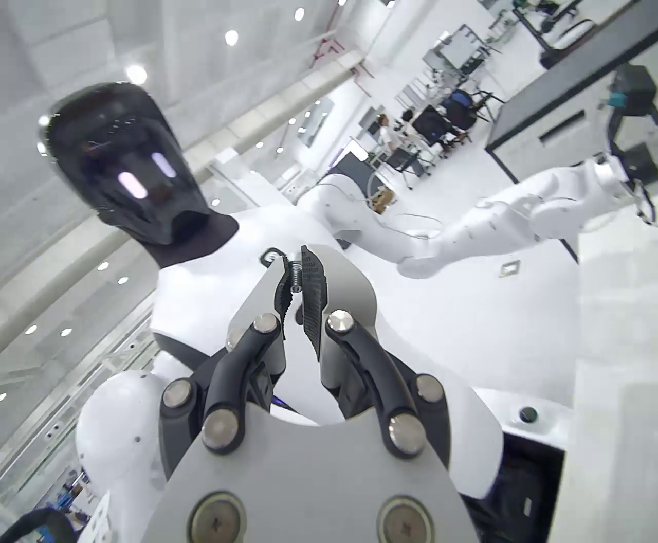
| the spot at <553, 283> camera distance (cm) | 114 |
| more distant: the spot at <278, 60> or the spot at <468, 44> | spot at <278, 60> |
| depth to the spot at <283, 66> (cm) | 576 |
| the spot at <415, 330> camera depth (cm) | 189 |
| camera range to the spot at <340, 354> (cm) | 8 |
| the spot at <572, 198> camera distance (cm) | 33 |
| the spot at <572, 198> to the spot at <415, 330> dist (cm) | 173 |
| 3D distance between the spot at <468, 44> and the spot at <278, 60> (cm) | 400 |
